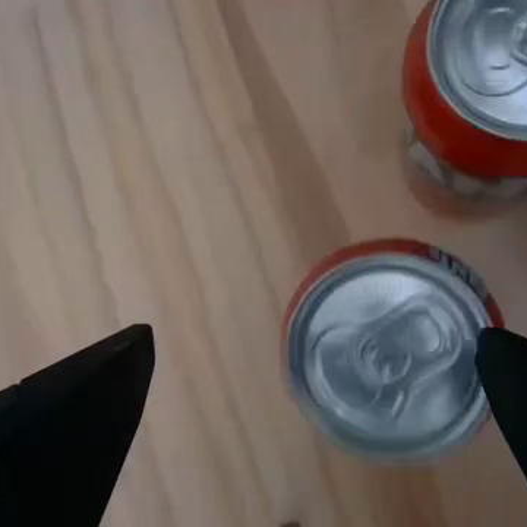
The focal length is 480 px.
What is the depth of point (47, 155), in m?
0.289
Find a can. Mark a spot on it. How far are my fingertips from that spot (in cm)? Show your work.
Where the fingertips would meet: pixel (322, 350), depth ~ 11.0 cm
Can: pixel (394, 308), depth ~ 12.3 cm
Ahead = object depth - fingertip depth = 12.3 - 11.0 = 1.3 cm
Right of the fingertips ~ 2.0 cm
Down from the fingertips ~ -0.8 cm
Total distance = sqrt(ahead**2 + right**2 + down**2) = sqrt(1.3**2 + 2.0**2 + (-0.8)**2) = 2.5 cm
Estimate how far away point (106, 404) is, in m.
0.082
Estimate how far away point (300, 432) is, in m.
0.246
